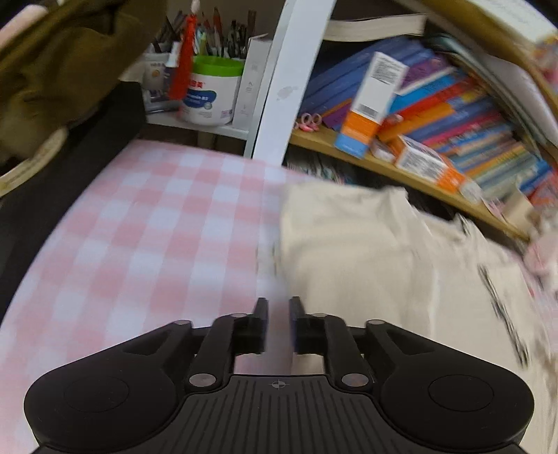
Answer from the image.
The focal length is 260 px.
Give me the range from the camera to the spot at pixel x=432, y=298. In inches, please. 9.2 in
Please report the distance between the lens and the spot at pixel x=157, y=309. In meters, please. 0.153 m
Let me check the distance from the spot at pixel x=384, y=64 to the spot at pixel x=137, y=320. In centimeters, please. 35.0 cm
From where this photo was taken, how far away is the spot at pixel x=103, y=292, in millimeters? 146 mm
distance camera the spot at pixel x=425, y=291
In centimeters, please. 23.7 cm
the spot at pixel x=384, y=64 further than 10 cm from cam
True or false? true
